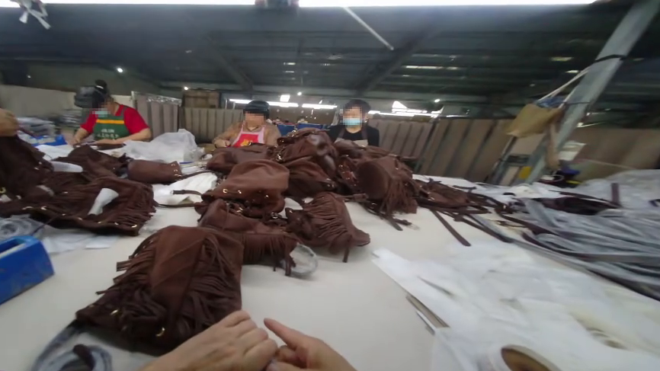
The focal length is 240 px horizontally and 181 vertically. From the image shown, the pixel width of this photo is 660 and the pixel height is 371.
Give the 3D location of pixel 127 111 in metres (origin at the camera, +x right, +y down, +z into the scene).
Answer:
(-1.577, -0.789, 1.510)

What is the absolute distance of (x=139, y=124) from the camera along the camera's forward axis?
5.194 feet

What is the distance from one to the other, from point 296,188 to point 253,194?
0.328m

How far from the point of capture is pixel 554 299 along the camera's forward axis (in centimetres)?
62.7

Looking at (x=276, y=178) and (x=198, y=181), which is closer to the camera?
(x=276, y=178)

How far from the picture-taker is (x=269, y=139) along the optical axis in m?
1.853

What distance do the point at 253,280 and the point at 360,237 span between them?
0.310 m

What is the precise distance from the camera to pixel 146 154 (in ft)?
3.717

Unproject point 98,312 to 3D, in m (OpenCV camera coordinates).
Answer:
(-0.335, 0.255, 0.277)

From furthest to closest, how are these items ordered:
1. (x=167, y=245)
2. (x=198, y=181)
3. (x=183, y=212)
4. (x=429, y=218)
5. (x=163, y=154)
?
(x=163, y=154)
(x=429, y=218)
(x=198, y=181)
(x=183, y=212)
(x=167, y=245)

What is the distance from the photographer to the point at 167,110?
99.13 inches

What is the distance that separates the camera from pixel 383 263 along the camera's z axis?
64.7 cm

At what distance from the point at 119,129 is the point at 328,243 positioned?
2.019m

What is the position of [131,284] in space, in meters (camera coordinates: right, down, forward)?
(-0.321, 0.223, 0.327)

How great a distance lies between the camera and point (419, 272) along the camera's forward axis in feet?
2.093

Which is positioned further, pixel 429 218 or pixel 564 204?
pixel 564 204

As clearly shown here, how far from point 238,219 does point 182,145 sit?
4.171 feet

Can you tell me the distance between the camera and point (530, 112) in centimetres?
148.1

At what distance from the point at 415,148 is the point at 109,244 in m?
8.189

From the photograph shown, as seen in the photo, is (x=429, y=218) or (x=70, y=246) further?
(x=429, y=218)

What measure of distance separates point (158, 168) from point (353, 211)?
839mm

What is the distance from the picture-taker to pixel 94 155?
0.790 m

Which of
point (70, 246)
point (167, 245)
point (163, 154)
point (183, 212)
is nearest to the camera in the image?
point (167, 245)
